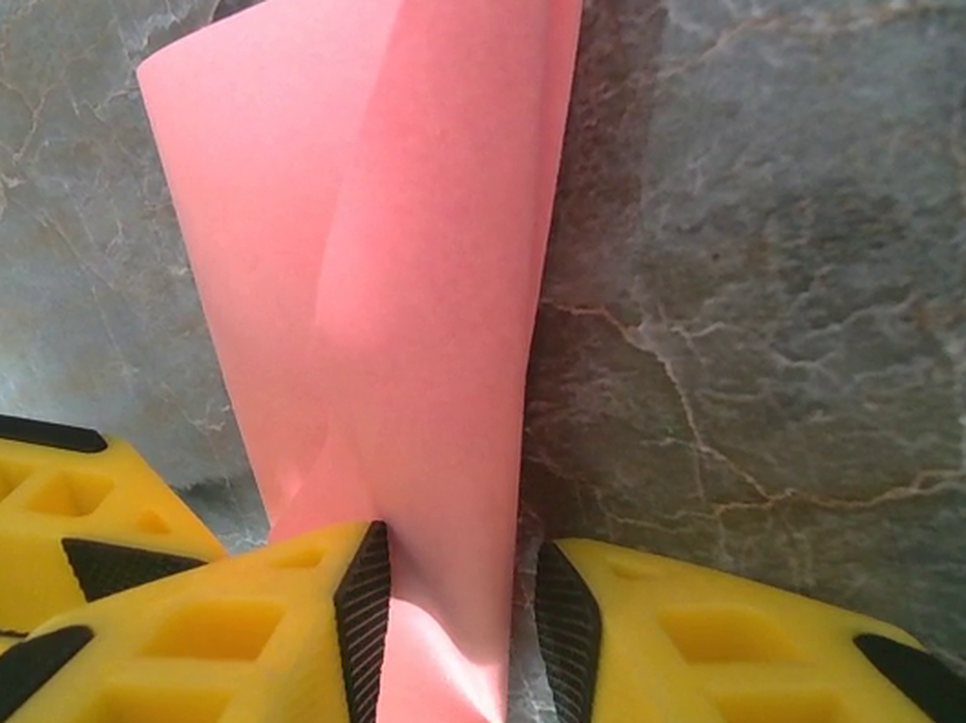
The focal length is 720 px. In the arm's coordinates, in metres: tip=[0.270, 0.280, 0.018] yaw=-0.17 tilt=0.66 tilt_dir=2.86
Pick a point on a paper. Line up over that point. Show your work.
Paper: pixel (358, 132)
Where the gripper would land: (475, 554)
Offset right in the image ≈ -0.018 m
Offset up in the image ≈ 0.053 m
Image right, in the arm's axes = (cos(yaw), sin(yaw)) = (cos(-0.17), sin(-0.17)) = (0.986, -0.169)
Image up, in the arm's axes = (-sin(yaw), cos(yaw)) = (0.169, 0.986)
Move = offset right × image right + offset up × image up = -0.018 × (0.986, -0.169) + 0.053 × (0.169, 0.986) = (-0.009, 0.055) m
Target = tip + move = (0.270, 0.280) + (-0.009, 0.055) = (0.261, 0.335) m
Length of the move = √((-0.009)² + 0.055²) = 0.056 m
Lined up already (within 0.02 m)? 0.056 ≥ 0.02, so no
